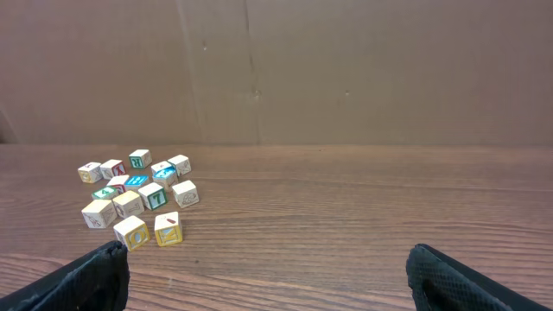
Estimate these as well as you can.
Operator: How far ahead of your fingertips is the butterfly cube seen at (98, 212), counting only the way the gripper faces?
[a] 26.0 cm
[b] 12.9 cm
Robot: [a]
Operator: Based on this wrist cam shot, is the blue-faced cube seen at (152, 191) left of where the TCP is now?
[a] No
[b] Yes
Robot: [b]
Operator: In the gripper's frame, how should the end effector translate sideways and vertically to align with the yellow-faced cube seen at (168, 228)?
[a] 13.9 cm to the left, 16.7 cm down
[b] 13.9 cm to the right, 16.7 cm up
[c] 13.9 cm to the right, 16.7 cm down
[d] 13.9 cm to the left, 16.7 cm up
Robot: [a]
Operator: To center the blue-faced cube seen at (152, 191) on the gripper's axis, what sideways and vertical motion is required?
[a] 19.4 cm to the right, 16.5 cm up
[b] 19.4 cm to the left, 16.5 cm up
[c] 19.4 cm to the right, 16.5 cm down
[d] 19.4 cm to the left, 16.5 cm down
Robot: [d]
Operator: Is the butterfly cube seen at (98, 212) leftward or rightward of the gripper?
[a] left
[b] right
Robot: [a]
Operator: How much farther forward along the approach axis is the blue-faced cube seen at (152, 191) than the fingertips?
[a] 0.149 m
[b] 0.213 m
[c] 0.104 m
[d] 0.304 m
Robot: [d]
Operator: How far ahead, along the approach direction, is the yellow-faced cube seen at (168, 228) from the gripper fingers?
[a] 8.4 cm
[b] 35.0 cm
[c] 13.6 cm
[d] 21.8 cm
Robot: [d]
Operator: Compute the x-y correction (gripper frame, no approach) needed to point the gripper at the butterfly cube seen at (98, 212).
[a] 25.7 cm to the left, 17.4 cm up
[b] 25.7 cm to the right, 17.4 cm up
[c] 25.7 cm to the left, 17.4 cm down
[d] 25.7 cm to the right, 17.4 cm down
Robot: [c]
